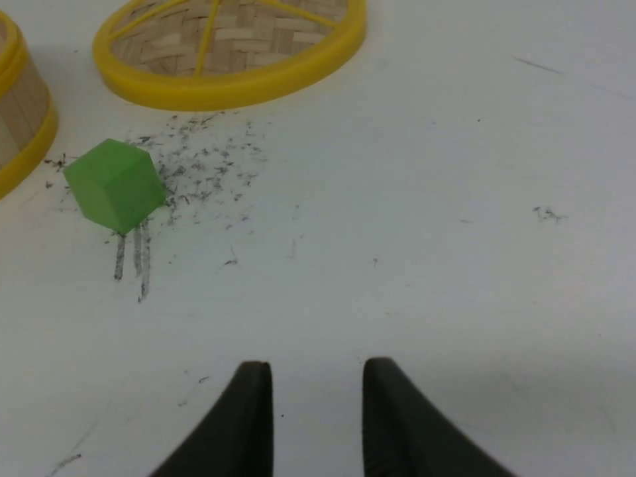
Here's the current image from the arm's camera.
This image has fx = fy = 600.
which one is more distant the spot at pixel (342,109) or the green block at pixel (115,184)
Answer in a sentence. It's the spot at pixel (342,109).
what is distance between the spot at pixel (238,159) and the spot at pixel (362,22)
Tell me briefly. Roughly 6.6 in.
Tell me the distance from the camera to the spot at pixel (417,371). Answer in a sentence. I'd say 9.8 in.
